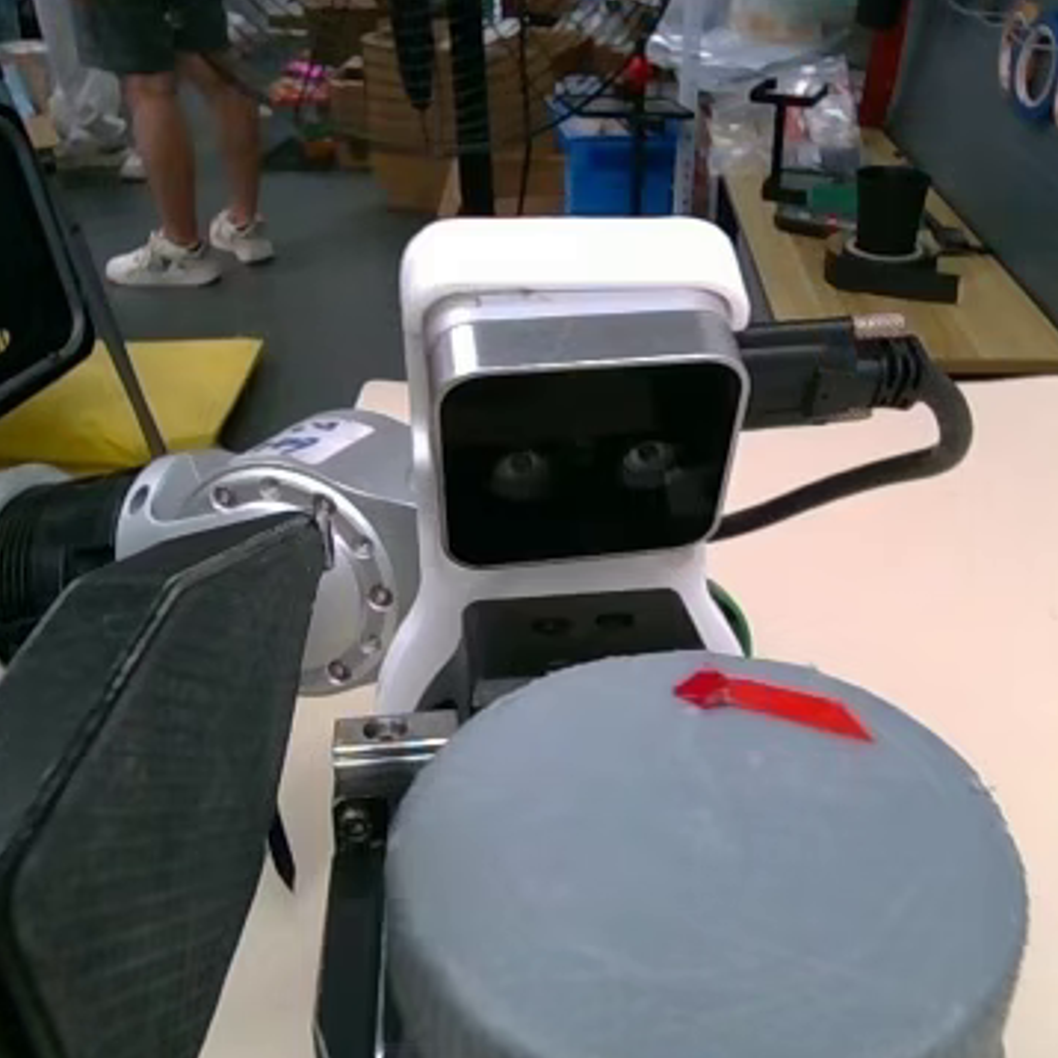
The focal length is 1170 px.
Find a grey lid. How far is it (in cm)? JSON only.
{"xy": [707, 947], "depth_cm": 6.8}
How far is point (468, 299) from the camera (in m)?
0.147
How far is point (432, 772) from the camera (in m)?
0.086
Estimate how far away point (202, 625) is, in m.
0.076
